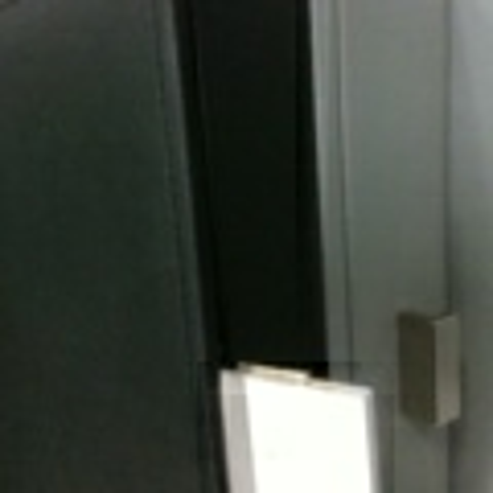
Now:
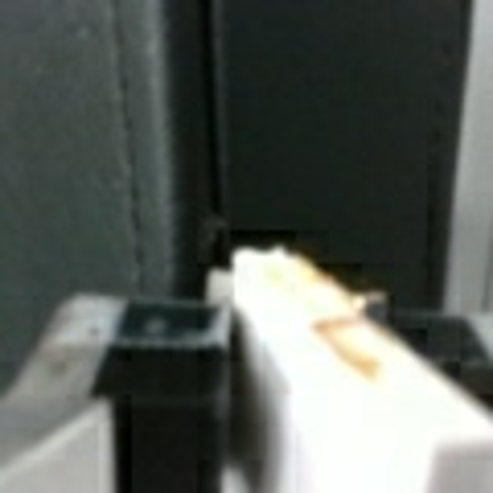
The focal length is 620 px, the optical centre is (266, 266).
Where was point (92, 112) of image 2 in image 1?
[167, 305]
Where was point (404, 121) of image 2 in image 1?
[296, 294]
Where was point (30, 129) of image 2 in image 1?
[131, 309]
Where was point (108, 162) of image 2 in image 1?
[174, 324]
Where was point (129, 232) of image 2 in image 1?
[184, 352]
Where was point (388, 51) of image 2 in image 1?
[285, 269]
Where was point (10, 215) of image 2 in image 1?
[111, 347]
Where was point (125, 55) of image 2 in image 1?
[184, 286]
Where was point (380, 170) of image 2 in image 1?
[287, 316]
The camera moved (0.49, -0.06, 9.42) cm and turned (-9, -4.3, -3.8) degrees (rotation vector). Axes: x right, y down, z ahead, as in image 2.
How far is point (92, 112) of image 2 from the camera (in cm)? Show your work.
Match in image 1: (167, 305)
Lens distortion: small
Corrected for the turn = (167, 305) rotated by (9, 4.3, 3.8) degrees = (215, 202)
Shift in x = 215 - 92 = 123 px
Pixels from centre = 215 - 266 = -51 px
Depth = (focal length * move right - pixels from centre * move ahead) / shift = (620 * 0.49 - (-51) * 9.42) / 123 = (303.8 - (-480.42)) / 123 = 784.22 / 123 = 6.4 cm
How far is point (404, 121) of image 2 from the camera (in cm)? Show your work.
Match in image 1: (296, 294)
Lens distortion: small
Corrected for the turn = (296, 294) rotated by (9, 4.3, 3.8) degrees = (345, 200)
Shift in y = 200 - 121 = 79 px
Pixels from centre = 200 - 266 = -66 px
Depth = (focal length * move down - pixels from centre * move ahead) / shift = (620 * (-0.06) - (-66) * 9.42) / 79 = (-37.2 - (-621.72)) / 79 = 584.52 / 79 = 7.4 cm
